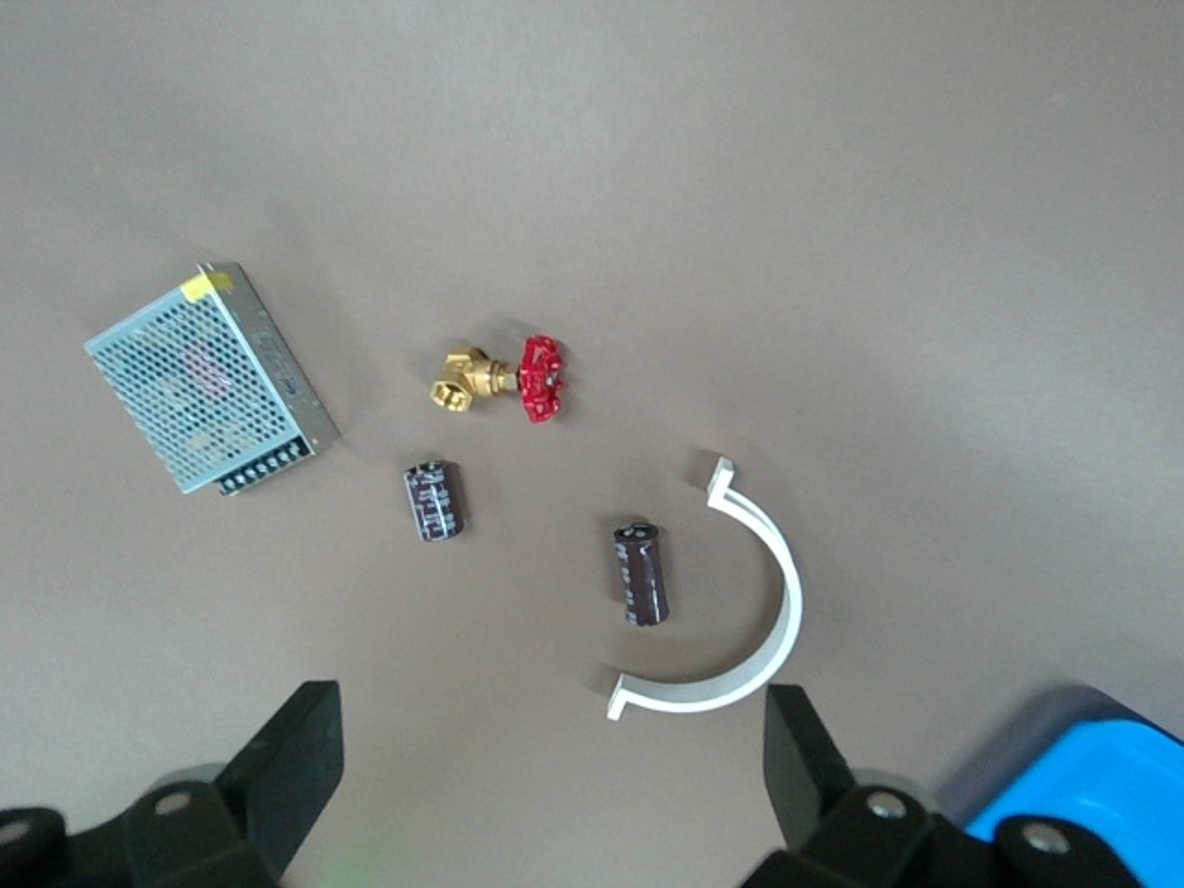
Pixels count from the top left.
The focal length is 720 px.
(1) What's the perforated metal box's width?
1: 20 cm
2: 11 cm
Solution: 2: 11 cm
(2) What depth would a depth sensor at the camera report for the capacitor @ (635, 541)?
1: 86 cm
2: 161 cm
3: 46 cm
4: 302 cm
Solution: 3: 46 cm
